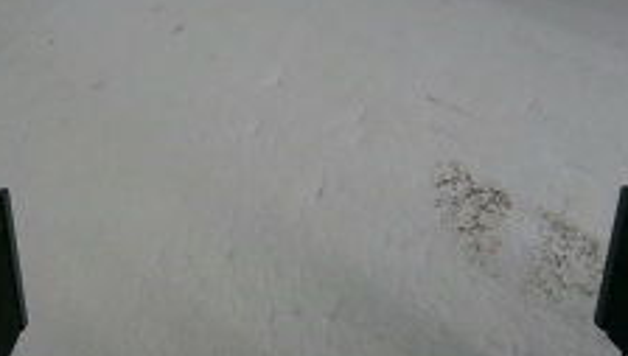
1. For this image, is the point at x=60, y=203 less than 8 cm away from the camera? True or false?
False
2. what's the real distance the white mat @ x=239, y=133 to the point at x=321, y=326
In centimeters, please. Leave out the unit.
6.1
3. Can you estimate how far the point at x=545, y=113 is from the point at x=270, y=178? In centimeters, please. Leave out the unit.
7.4
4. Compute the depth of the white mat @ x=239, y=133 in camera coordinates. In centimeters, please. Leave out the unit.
16.9
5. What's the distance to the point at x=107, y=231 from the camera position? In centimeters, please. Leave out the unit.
15.2
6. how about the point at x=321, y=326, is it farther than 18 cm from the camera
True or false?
False
